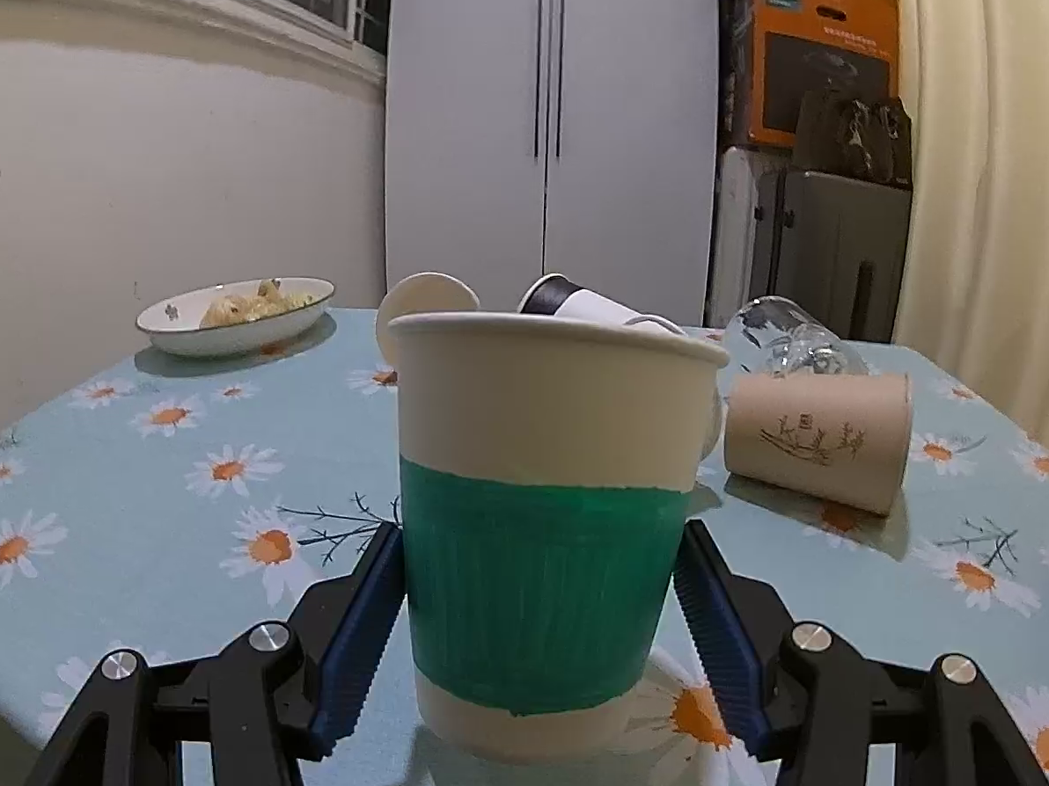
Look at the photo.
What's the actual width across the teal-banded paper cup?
Around 5.4 centimetres, I'd say.
